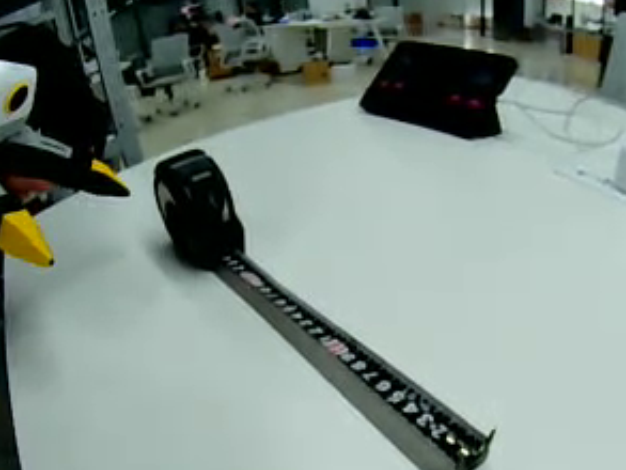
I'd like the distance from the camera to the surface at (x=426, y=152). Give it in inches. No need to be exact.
Approx. 20 in
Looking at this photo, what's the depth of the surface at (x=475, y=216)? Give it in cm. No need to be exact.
Approx. 36 cm
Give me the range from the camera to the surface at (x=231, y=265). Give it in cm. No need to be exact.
Approx. 34 cm
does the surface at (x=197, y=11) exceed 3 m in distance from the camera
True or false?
True
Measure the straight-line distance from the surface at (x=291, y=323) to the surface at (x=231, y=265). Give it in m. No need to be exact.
Approx. 0.09 m
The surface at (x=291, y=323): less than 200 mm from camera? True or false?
False
